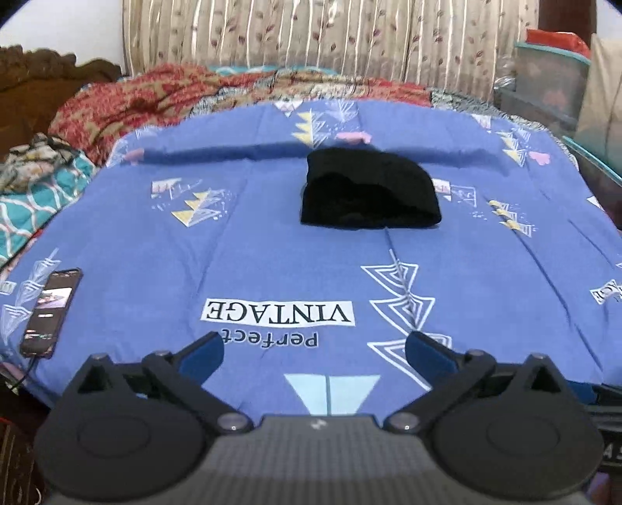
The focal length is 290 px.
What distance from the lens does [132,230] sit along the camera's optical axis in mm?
418

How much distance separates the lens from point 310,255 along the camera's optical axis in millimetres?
391

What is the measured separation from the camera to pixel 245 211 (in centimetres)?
46.6

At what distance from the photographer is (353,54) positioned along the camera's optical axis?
110.1cm

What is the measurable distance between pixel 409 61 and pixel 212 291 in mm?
1414

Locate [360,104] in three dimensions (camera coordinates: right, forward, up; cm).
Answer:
(11.0, 67.4, 43.8)

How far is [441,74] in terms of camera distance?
44.54 inches

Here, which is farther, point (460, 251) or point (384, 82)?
point (384, 82)

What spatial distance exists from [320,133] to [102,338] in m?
0.60

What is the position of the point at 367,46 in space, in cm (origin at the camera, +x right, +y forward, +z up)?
(22.8, 106.3, 106.3)

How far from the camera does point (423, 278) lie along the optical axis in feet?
1.18

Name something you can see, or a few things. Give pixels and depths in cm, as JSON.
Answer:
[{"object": "blue bedsheet", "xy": [272, 241], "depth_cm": 41.1}, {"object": "black pants", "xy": [369, 192], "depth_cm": 41.2}]

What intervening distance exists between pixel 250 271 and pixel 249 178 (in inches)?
11.21

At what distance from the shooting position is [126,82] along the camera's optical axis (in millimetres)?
743

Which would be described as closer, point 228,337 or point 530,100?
point 228,337

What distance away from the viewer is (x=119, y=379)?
6.9 centimetres

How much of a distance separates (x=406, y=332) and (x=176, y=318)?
25.2cm

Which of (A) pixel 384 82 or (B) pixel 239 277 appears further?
(A) pixel 384 82
